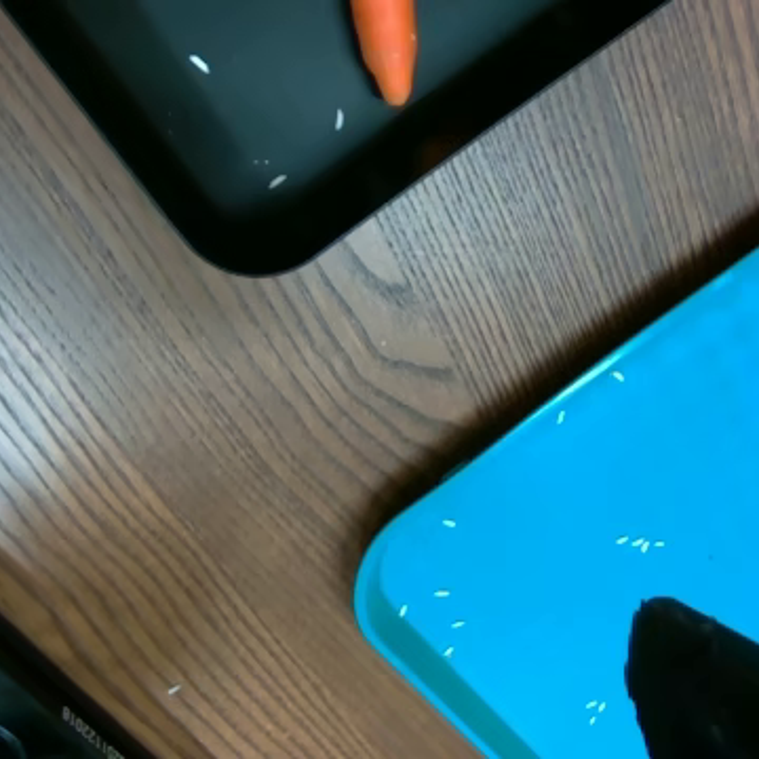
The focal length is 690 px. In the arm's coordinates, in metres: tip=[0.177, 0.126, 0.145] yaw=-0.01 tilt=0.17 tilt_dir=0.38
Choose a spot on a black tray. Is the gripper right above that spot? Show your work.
Black tray: pixel (222, 129)
Going straight down, the gripper lands at: (235, 307)
Error right in the picture ≈ -0.003 m
Error up in the picture ≈ 0.058 m
Picture right, in the arm's axes = (cos(yaw), sin(yaw)) = (cos(-0.01), sin(-0.01)) = (1.000, -0.010)
Picture up, in the arm's axes = (-sin(yaw), cos(yaw)) = (0.010, 1.000)
Move = error right × picture right + error up × picture up = -0.003 × (1.000, -0.010) + 0.058 × (0.010, 1.000) = (-0.002, 0.058) m
Goal = tip + move = (0.177, 0.126) + (-0.002, 0.058) = (0.175, 0.184) m
Length of the move = √((-0.002)² + 0.058²) = 0.058 m
Lined up (within 0.02 m)? 0.058 ≥ 0.02, so no
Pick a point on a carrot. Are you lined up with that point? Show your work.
Carrot: pixel (384, 30)
Going straight down, the gripper lands at: (235, 307)
Error right in the picture ≈ 0.043 m
Error up in the picture ≈ 0.085 m
Picture right, in the arm's axes = (cos(yaw), sin(yaw)) = (cos(-0.01), sin(-0.01)) = (1.000, -0.010)
Picture up, in the arm's axes = (-sin(yaw), cos(yaw)) = (0.010, 1.000)
Move = error right × picture right + error up × picture up = 0.043 × (1.000, -0.010) + 0.085 × (0.010, 1.000) = (0.044, 0.085) m
Goal = tip + move = (0.177, 0.126) + (0.044, 0.085) = (0.221, 0.211) m
Length of the move = √(0.044² + 0.085²) = 0.096 m
Lined up (within 0.02 m)? 0.096 ≥ 0.02, so no
